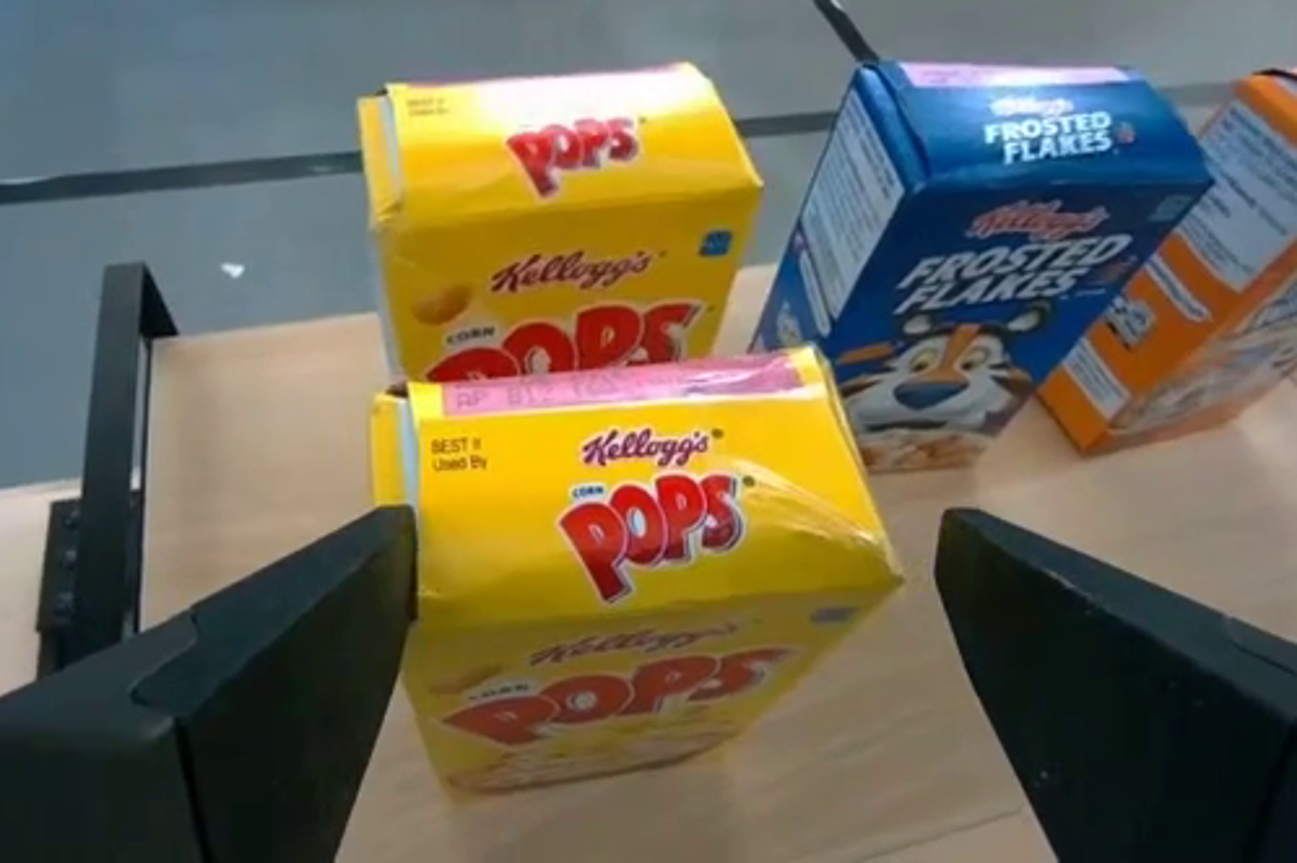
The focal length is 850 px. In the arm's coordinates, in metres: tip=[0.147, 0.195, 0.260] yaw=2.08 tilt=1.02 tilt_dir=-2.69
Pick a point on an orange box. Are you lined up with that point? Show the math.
Orange box: pixel (1267, 214)
Going straight down, the gripper lands at: (688, 548)
Error right in the picture ≈ 0.155 m
Error up in the picture ≈ 0.113 m
Picture right, in the arm's axes = (cos(yaw), sin(yaw)) = (cos(2.08), sin(2.08)) = (-0.487, 0.873)
Picture up, in the arm's axes = (-sin(yaw), cos(yaw)) = (-0.873, -0.487)
Move = error right × picture right + error up × picture up = 0.155 × (-0.487, 0.873) + 0.113 × (-0.873, -0.487) = (-0.174, 0.080) m
Goal = tip + move = (0.147, 0.195) + (-0.174, 0.080) = (-0.027, 0.275) m
Length of the move = √((-0.174)² + 0.080²) = 0.192 m
Lined up (within 0.02 m)? 0.192 ≥ 0.02, so no
